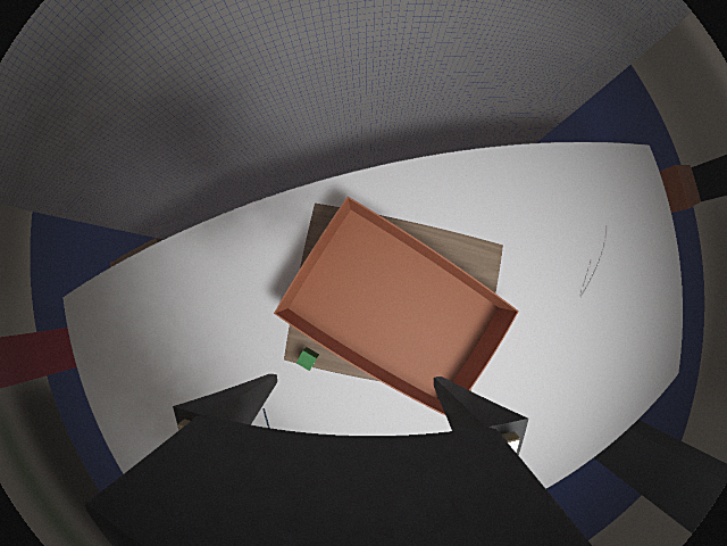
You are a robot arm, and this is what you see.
Prompt: is the camera less than 26 in away from the bin at (394, 306)
Response: Yes.

Prompt: Give me the range from the camera to point (124, 399). Answer in inches.
Response: 16.0 in.

Prompt: What's the z-distance of the block at (307, 358) from the camera, in inches?
Response: 14.9 in.

Prompt: Let me know the depth of point (425, 286). Answer in inches.
Response: 15.8 in.

Prompt: Is point (214, 97) less than 7 in away from where the picture was taken?
Response: No.

Prompt: For my depth test, please say which of point (369, 81) and point (476, 99) is the farther object.
Response: Point (476, 99).

Prompt: Please report the distance between the lens and point (174, 356). Answer in inches.
Response: 16.0 in.

Prompt: For this image, determine the depth of point (168, 262). Answer in inches.
Response: 16.2 in.

